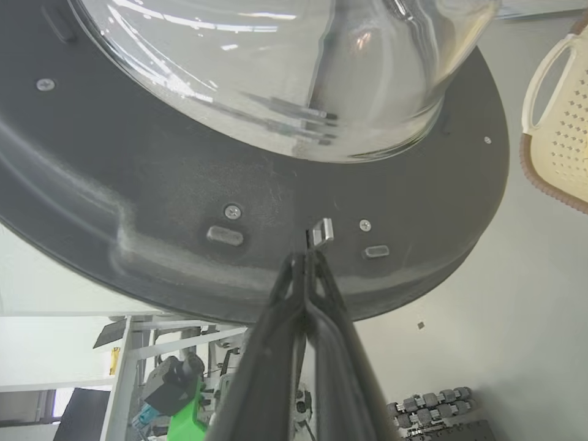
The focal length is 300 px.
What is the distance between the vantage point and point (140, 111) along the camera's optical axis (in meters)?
0.163

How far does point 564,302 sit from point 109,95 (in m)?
0.582

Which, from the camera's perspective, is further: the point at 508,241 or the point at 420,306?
the point at 420,306

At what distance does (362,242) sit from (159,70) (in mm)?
140

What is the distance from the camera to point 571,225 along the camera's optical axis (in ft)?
1.409

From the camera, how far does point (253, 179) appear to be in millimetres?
162

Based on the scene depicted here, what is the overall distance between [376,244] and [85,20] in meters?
0.202

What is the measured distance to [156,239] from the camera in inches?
5.52

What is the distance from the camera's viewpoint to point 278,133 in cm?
17.0

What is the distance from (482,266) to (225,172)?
0.546m

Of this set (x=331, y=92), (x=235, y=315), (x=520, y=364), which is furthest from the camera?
(x=520, y=364)

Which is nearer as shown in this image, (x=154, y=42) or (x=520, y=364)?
(x=154, y=42)

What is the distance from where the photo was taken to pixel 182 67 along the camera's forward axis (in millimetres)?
156

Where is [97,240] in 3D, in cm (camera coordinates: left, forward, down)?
(8.7, 13.6, 0.9)

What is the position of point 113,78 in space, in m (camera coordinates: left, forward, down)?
(0.097, 0.165, -0.076)

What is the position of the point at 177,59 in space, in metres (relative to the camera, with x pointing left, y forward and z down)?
(0.059, 0.155, -0.082)

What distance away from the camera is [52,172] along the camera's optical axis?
0.136 m

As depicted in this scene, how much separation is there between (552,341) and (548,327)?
19mm

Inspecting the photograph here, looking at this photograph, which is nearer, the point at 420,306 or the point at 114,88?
the point at 114,88

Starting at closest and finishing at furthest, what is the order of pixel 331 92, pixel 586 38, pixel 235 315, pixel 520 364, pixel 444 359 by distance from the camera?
pixel 235 315 → pixel 331 92 → pixel 586 38 → pixel 520 364 → pixel 444 359

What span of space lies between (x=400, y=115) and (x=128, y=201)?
161 millimetres

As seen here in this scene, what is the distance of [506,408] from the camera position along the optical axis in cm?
45.8

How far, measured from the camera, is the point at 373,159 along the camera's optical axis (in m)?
0.191
